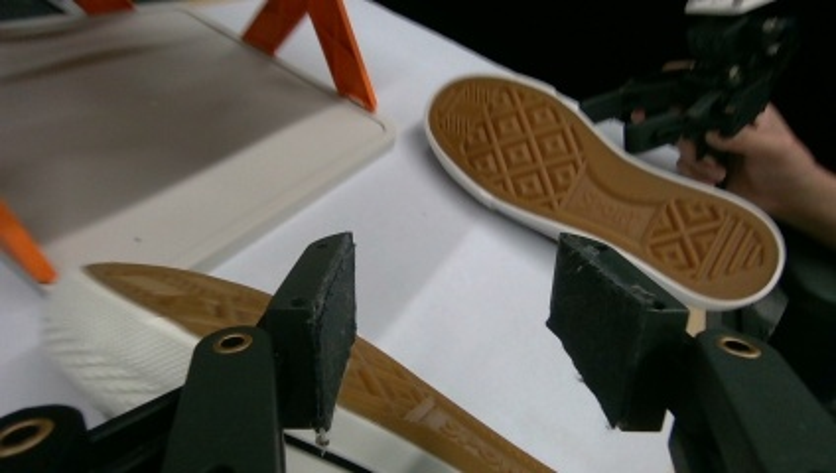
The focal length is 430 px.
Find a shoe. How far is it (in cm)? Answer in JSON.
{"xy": [523, 152], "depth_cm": 29.3}
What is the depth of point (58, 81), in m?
0.28
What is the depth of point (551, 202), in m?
0.28
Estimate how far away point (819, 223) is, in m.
0.35
